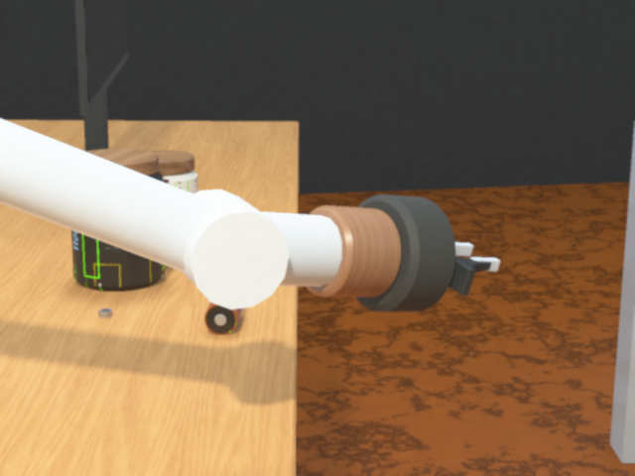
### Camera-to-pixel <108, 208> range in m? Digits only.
0.63

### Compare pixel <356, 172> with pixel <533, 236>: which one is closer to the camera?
pixel <533, 236>

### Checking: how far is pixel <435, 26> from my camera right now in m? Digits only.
4.68

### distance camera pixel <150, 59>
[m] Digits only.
4.47

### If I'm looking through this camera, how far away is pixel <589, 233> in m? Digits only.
4.13

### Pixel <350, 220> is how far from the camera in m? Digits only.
0.70

